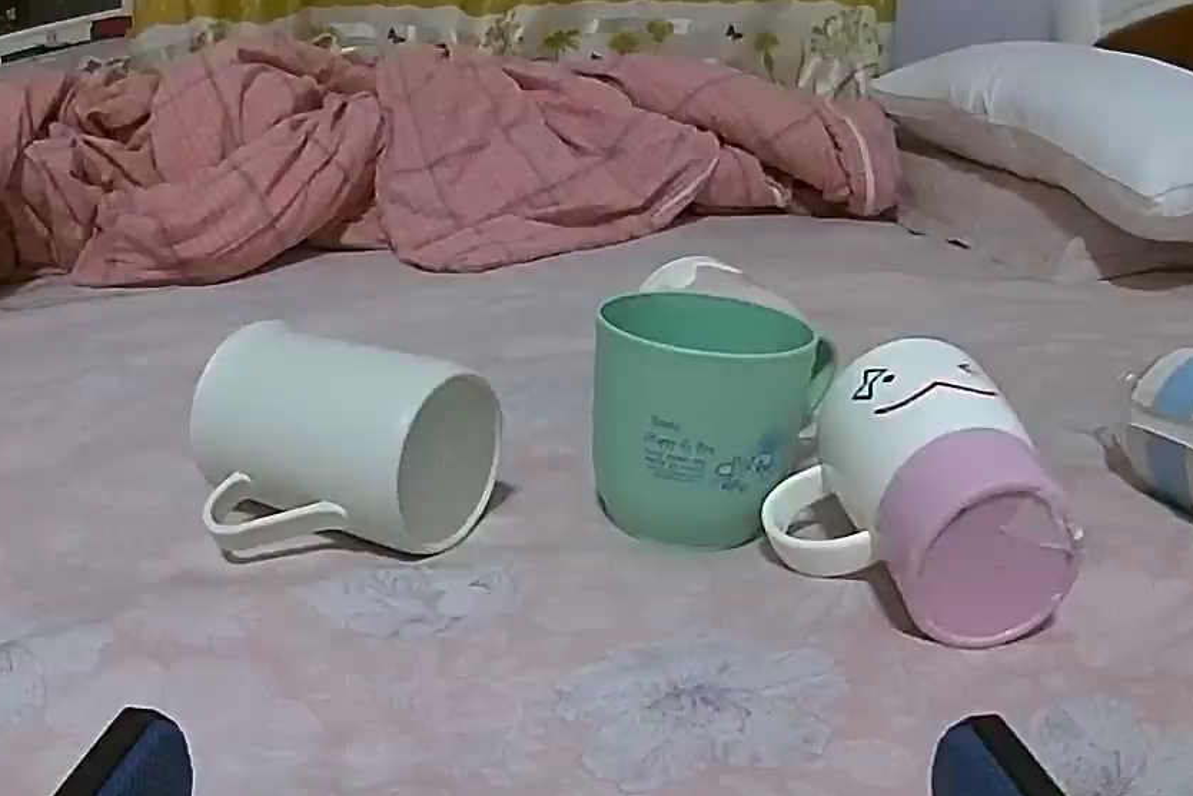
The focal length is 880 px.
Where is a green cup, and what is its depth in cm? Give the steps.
Position in the image: (705, 388)
Edges: (592, 407), (799, 432)
Span in pixels = sqrt((799 - 592)**2 + (432 - 407)**2) = 209 px
Real span ~ 8.3 cm
Depth = focal length * real span / span in pixels = 880 * 8.3 / 209 = 34.9 cm
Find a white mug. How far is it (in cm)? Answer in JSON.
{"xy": [381, 445], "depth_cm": 31.3}
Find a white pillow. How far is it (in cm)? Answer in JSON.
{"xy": [1175, 155], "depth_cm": 69.1}
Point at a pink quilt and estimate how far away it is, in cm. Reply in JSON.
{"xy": [198, 168], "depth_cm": 93.4}
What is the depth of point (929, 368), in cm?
30.3
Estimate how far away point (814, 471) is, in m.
0.339
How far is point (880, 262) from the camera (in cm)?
86.8
